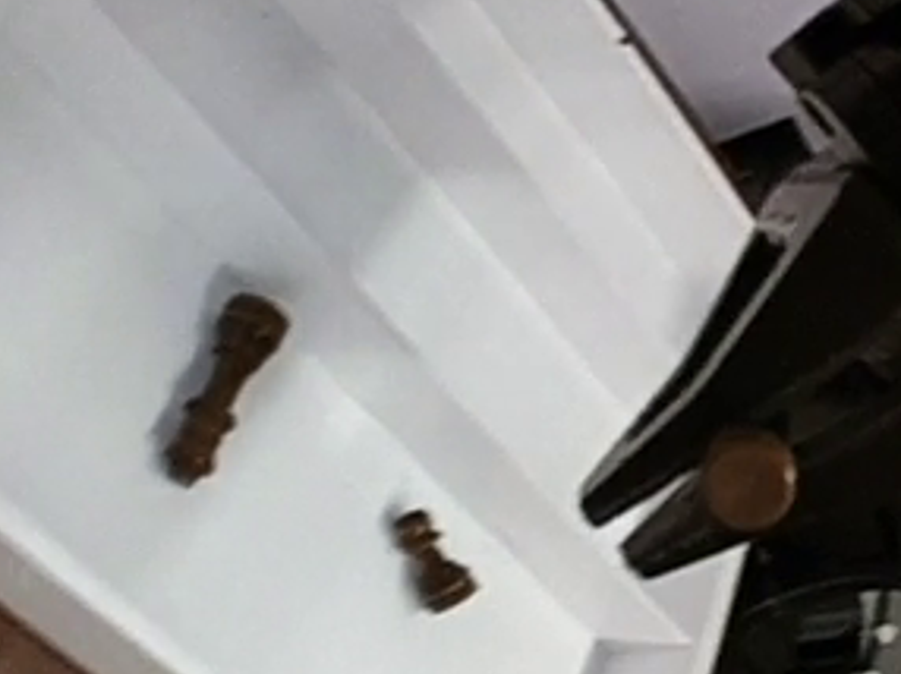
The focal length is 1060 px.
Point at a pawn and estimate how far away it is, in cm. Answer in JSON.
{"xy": [448, 581], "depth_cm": 28.8}
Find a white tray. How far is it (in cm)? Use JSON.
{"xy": [307, 74], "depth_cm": 28.5}
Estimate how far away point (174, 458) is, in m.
0.23
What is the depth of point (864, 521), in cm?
38.0
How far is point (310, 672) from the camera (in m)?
0.26
